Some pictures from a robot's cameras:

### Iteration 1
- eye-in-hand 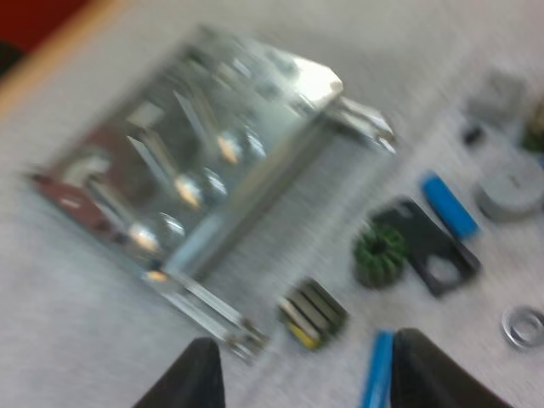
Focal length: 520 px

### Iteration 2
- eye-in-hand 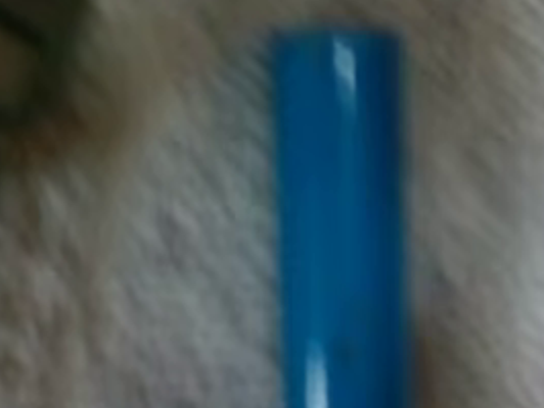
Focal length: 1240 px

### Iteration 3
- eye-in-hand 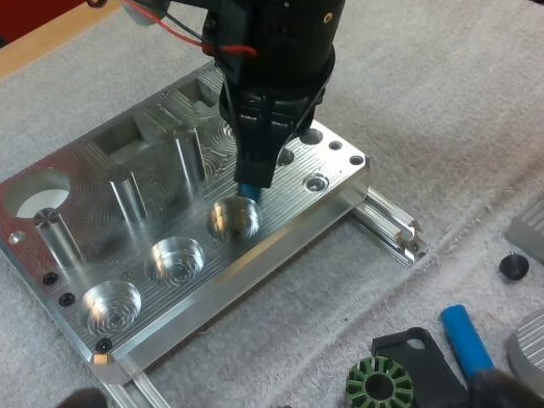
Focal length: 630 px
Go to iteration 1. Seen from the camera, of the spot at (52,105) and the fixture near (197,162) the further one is the spot at (52,105).
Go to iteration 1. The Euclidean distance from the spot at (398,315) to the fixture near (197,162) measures 8.0 in.
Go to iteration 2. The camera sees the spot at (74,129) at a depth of 6.3 in.
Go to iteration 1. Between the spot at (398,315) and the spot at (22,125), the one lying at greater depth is the spot at (22,125).
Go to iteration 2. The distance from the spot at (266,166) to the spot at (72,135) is 1.0 in.
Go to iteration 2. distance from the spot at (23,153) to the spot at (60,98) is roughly 0.3 in
